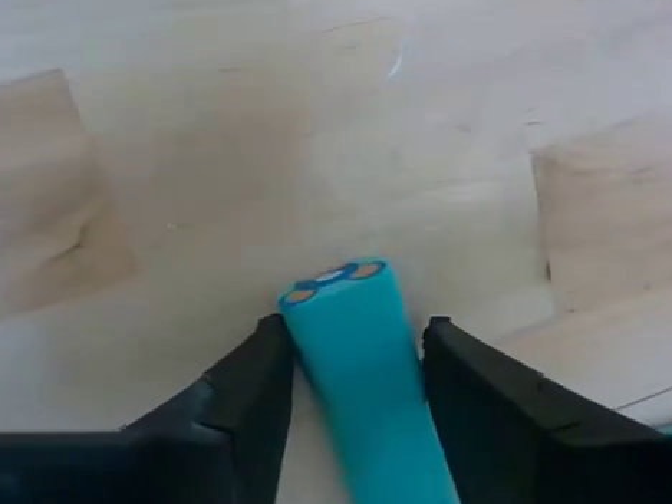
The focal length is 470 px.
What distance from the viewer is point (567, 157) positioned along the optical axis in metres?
0.097

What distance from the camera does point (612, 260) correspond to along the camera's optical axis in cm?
10.4

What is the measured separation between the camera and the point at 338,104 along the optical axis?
0.283 feet

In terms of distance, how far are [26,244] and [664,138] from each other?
12.8 cm

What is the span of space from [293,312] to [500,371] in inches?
1.42

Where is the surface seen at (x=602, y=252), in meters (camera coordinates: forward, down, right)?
(0.103, 0.000, 0.057)

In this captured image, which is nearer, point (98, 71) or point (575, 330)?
point (98, 71)

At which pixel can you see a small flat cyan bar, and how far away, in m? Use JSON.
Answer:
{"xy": [362, 368], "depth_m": 0.086}

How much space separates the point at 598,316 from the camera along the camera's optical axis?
106 mm

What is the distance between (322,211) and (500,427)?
0.048 meters

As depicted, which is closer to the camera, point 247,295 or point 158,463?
point 158,463

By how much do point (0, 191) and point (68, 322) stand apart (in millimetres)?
26

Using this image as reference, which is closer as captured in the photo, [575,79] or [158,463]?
[158,463]

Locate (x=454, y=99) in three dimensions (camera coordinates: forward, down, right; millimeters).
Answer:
(90, -29, 22)

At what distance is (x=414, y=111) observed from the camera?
89mm

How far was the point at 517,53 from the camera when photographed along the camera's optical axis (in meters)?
0.090

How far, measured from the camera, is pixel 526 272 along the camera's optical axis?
3.96 inches

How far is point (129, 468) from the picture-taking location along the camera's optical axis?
0.113 feet
